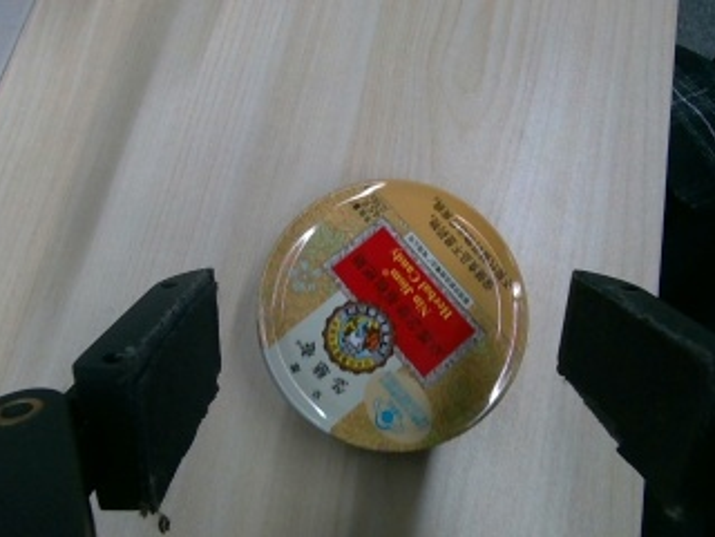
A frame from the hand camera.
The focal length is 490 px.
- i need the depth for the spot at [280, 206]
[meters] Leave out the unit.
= 0.153
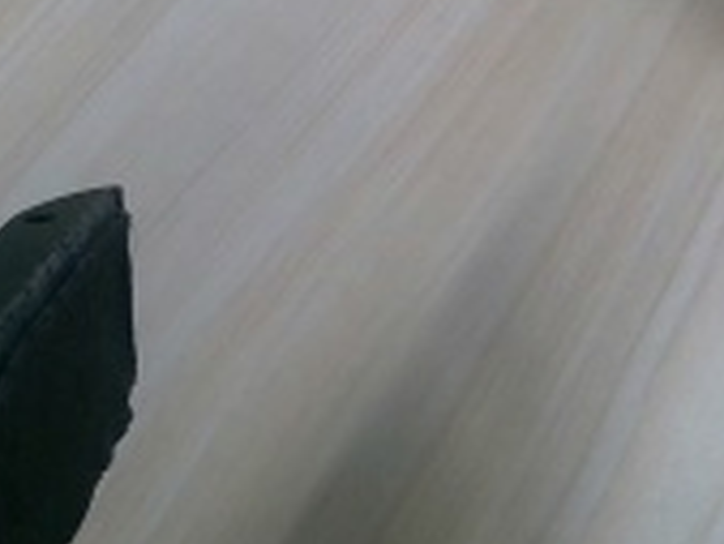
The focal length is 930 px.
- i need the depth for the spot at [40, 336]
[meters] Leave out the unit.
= 0.078
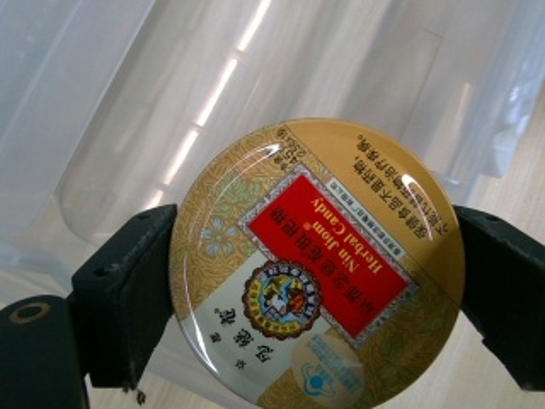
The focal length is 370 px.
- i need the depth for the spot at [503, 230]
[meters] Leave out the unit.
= 0.081
